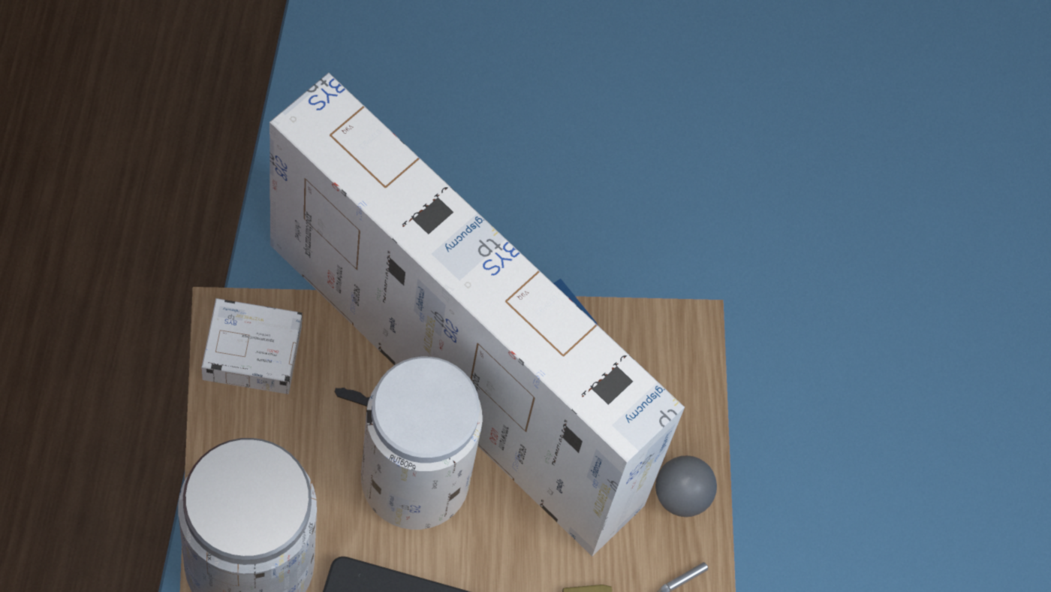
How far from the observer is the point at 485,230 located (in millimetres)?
1705

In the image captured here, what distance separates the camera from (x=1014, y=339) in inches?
75.94

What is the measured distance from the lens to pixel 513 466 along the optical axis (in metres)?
1.83

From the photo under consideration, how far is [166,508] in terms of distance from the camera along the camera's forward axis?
8.268ft

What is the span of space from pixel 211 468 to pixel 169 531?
0.84 metres

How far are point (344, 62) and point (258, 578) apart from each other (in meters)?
0.45

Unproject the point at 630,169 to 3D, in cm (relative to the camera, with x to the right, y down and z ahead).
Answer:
(7.8, -9.4, 195.5)

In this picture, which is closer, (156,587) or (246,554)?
(246,554)

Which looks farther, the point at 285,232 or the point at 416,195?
the point at 285,232

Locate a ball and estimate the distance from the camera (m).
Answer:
(686, 486), 1.818 m

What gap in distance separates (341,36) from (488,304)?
372 millimetres

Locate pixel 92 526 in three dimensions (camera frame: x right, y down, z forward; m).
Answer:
(-0.411, 0.218, 2.507)

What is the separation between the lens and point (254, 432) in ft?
6.07

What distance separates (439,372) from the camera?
5.639ft

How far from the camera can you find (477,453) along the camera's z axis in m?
1.86

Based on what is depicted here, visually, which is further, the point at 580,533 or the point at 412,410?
the point at 580,533

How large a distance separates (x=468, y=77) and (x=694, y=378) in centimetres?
28.6

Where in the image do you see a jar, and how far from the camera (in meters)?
(420,442), 1.699 meters

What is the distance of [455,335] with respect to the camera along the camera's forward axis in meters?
1.73
